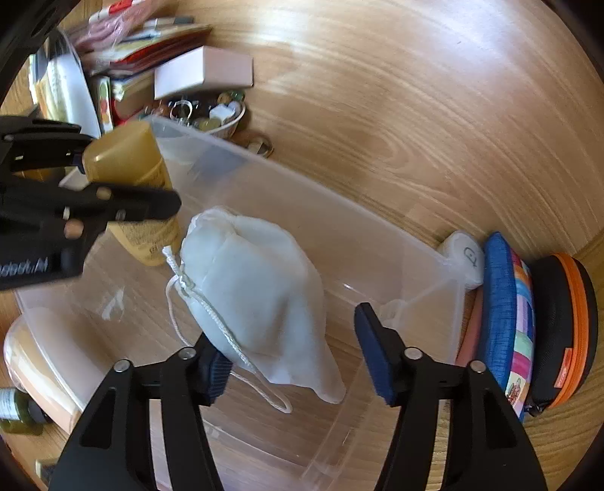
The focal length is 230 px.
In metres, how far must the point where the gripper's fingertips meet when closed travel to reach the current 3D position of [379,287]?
0.07

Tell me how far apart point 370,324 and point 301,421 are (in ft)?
0.29

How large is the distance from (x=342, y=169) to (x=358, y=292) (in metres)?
0.13

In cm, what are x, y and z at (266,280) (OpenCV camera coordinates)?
(-1.2, 1.0, 8.4)

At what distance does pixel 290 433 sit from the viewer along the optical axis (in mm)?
117

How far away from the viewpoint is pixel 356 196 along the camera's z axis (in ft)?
0.78

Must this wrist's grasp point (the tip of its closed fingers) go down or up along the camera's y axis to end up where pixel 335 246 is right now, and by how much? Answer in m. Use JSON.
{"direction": "up", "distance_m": 0.040}

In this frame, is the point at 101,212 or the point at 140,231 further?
the point at 140,231

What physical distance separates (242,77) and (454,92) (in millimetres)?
189

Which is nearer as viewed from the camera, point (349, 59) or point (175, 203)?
point (175, 203)

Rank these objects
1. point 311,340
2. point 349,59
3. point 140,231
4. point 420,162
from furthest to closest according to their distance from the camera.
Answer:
point 420,162 → point 349,59 → point 140,231 → point 311,340

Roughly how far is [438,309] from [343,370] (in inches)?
3.03

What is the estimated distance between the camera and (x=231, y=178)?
0.480 feet

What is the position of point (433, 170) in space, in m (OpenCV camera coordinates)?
(0.128, -0.077, 0.186)

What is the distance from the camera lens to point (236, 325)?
0.08 metres

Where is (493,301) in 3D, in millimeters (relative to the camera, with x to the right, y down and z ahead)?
(171, 44, 148)

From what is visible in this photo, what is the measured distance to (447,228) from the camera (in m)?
0.22

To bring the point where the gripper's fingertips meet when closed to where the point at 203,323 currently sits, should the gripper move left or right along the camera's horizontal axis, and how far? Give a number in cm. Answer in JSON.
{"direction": "left", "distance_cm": 3.7}

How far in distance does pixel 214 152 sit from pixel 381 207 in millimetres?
178

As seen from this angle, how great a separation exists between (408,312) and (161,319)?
0.17 meters

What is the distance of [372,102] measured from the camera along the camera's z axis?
0.17m

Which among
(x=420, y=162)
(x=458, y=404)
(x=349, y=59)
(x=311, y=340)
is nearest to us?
(x=458, y=404)

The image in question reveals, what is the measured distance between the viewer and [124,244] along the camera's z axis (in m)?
0.12

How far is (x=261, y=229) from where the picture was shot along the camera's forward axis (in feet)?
0.31

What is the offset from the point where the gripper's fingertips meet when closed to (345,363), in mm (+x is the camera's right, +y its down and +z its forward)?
(32, 43, 20)

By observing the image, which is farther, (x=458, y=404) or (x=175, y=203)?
(x=175, y=203)

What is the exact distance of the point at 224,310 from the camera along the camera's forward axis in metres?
0.08
